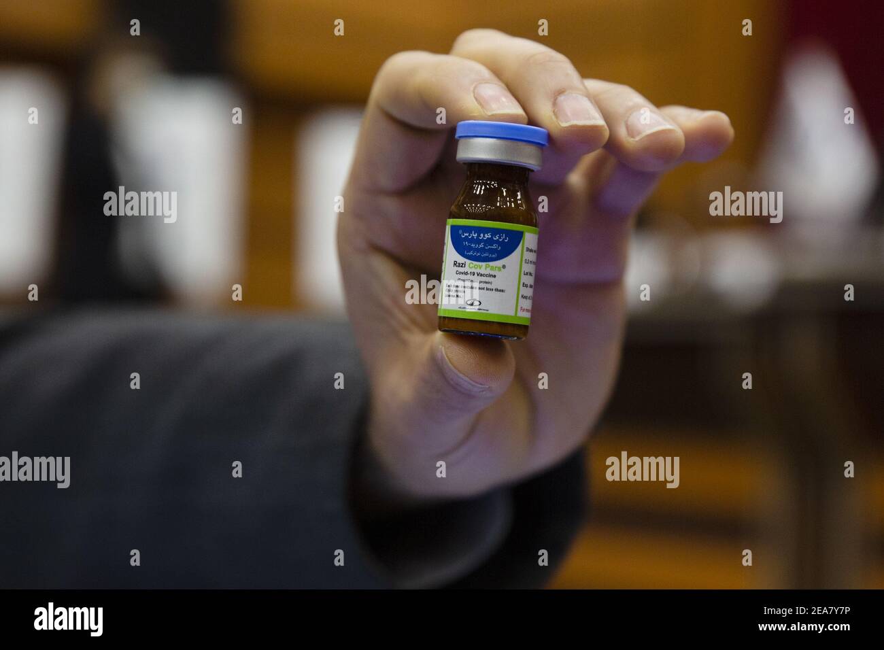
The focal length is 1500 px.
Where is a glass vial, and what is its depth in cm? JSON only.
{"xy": [491, 232], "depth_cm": 33.7}
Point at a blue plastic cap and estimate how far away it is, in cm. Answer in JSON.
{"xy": [502, 132], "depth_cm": 33.4}
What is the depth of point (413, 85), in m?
0.35
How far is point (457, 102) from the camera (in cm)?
34.0
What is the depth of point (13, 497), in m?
0.49
